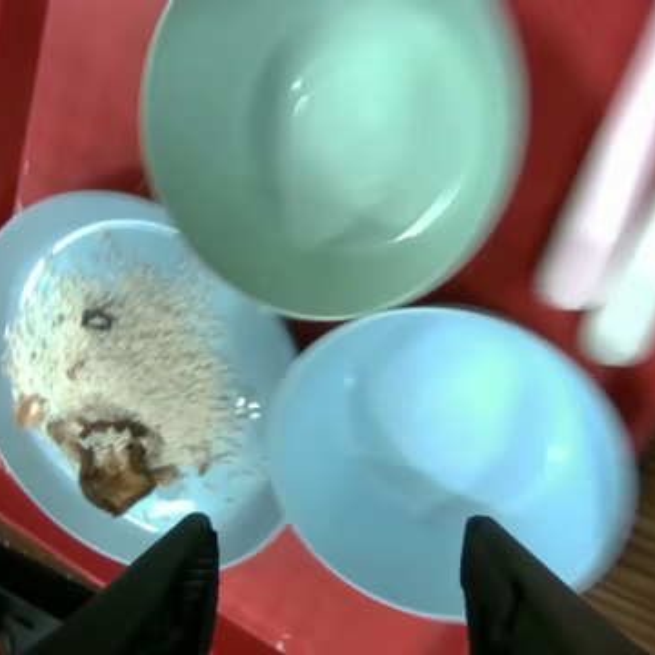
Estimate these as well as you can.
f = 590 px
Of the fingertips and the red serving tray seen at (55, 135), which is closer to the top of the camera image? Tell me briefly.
The red serving tray seen at (55, 135) is closer to the top edge than the fingertips.
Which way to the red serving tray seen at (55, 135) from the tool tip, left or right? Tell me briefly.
Left, I think.
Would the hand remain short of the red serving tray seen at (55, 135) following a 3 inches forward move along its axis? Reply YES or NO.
YES
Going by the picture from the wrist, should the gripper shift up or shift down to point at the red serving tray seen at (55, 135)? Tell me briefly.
Up, in its own frame.
